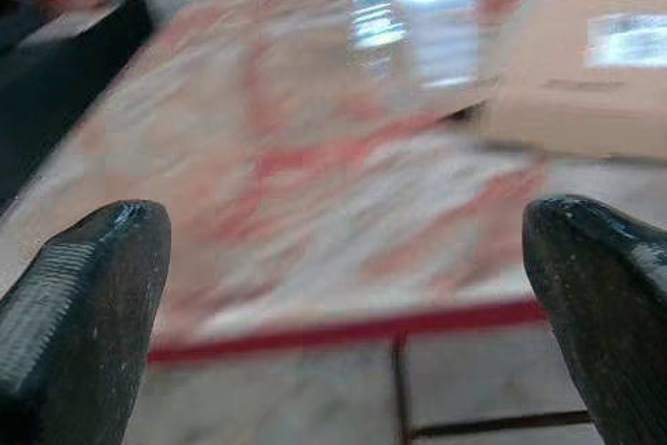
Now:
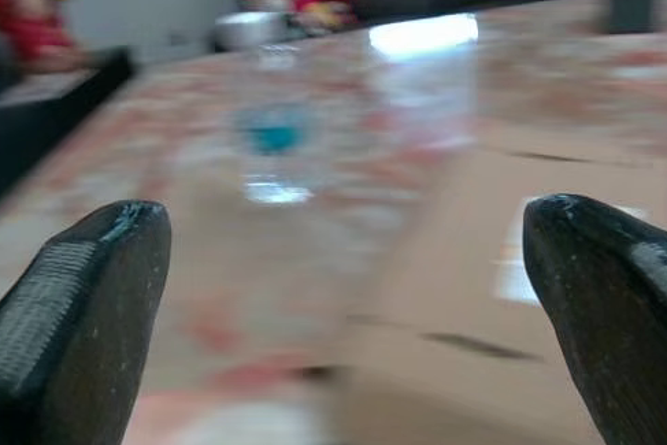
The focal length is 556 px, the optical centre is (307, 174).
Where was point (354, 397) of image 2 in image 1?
[498, 119]
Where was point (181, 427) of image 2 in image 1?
[362, 157]
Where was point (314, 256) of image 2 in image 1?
[425, 69]
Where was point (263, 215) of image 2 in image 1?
[368, 53]
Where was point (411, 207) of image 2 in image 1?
[497, 36]
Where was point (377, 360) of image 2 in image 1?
[511, 98]
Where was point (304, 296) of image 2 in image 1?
[427, 89]
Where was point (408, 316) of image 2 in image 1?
[525, 78]
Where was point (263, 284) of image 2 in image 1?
[389, 87]
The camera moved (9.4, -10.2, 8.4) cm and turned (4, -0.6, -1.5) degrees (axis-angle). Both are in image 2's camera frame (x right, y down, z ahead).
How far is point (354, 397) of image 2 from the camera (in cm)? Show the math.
In image 1: (498, 119)
Lens distortion: small
Corrected for the turn = (498, 119) rotated by (-4, 0.6, 1.5) degrees = (505, 163)
Shift in y = 163 - 397 = -234 px
Pixels from centre = 163 - 174 = -11 px
Depth = (focal length * move down - pixels from centre * move ahead) / shift = (556 * (-10.2) - (-11) * 8.4) / (-234) = (-5671.2 - (-92.4)) / (-234) = -5578.8 / (-234) = 23.8 cm
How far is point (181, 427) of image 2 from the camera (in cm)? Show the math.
In image 1: (362, 157)
Lens distortion: small
Corrected for the turn = (362, 157) rotated by (-4, 0.6, 1.5) degrees = (368, 197)
Shift in y = 197 - 427 = -230 px
Pixels from centre = 197 - 174 = 23 px
Depth = (focal length * move down - pixels from centre * move ahead) / shift = (556 * (-10.2) - 23 * 8.4) / (-230) = (-5671.2 - 193.2) / (-230) = -5864.4 / (-230) = 25.5 cm
